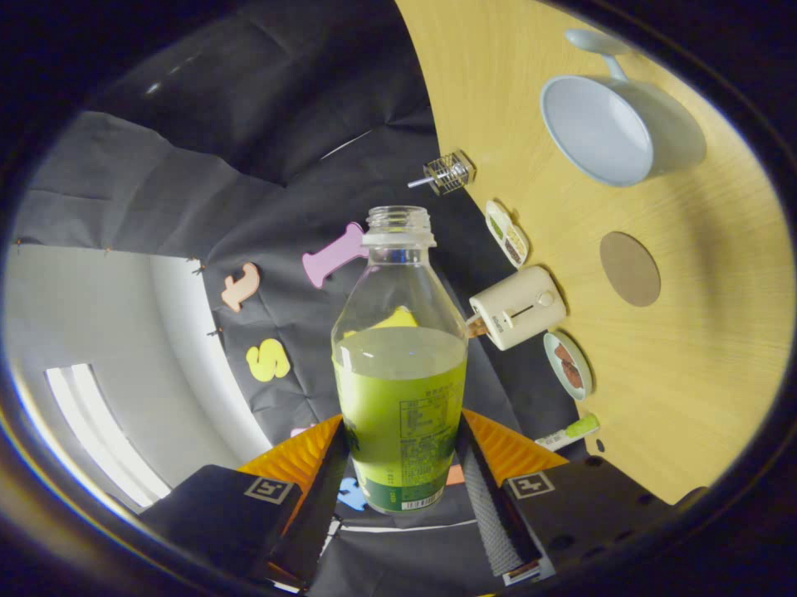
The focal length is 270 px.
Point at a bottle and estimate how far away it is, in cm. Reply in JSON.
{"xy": [398, 338], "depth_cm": 10.0}
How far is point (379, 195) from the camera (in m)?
0.858
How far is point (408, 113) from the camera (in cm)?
78.1
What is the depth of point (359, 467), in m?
0.117
